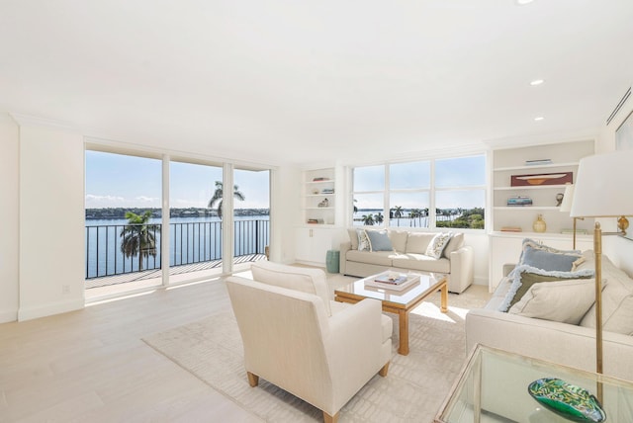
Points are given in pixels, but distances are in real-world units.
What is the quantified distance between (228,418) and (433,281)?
8.35ft

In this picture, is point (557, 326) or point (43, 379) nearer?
point (557, 326)

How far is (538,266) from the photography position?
283cm

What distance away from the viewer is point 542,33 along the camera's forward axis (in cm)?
181

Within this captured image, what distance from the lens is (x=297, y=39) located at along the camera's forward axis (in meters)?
1.88

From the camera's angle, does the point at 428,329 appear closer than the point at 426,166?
Yes

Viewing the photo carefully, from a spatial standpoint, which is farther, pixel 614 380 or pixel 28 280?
pixel 28 280

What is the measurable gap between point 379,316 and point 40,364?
277 cm

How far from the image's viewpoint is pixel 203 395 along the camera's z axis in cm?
202

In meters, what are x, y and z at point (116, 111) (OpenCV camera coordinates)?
(-2.15, -1.08, 3.19)

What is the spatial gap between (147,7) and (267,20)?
2.06ft

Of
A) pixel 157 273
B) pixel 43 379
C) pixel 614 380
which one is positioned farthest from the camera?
pixel 157 273

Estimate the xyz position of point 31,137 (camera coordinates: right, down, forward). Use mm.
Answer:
(-3286, -849, 3418)

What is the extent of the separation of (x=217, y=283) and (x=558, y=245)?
509cm

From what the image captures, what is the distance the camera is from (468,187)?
17.1 ft

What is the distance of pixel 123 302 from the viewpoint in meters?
3.98

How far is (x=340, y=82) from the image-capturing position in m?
2.50

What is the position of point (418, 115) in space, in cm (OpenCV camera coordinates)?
(116, -109, 335)

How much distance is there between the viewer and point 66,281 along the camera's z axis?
12.0ft

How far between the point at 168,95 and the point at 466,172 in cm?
477

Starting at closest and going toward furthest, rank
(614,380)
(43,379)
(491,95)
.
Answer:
(614,380) → (43,379) → (491,95)

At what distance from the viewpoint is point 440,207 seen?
18.2 ft

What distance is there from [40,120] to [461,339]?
5127mm
